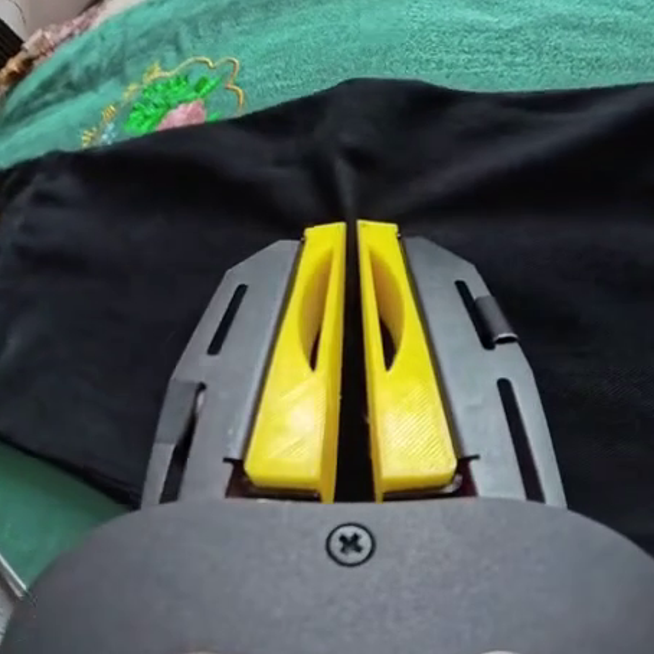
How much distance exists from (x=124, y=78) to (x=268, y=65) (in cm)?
30.5

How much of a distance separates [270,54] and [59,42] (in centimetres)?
87.9

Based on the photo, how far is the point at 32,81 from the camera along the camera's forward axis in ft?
2.298

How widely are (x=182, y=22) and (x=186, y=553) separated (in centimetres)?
61.6

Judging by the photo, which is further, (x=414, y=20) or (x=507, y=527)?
(x=414, y=20)

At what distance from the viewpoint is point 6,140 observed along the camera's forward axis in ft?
2.243

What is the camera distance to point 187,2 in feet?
1.469

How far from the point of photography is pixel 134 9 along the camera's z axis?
0.543 m

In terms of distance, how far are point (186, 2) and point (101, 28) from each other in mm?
304

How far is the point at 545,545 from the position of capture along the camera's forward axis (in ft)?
0.157

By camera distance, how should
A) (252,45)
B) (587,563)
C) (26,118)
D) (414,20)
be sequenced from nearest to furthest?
1. (587,563)
2. (414,20)
3. (252,45)
4. (26,118)

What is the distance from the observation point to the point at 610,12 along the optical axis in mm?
202

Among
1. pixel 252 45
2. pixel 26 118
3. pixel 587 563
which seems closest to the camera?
pixel 587 563

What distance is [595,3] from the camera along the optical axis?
210 millimetres

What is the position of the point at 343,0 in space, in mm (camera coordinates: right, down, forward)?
(10, -327, 324)

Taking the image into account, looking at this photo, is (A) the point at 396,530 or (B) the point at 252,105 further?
(B) the point at 252,105

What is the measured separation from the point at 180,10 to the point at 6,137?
0.570 meters

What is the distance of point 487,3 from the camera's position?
0.256 metres

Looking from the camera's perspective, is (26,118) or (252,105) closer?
(252,105)

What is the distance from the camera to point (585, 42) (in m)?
0.205

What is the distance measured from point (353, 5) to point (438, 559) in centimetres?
43.4

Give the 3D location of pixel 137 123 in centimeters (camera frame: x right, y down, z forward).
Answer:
(-22.8, -22.4, 40.6)

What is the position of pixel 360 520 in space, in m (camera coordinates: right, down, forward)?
(0.004, 0.027, 0.054)
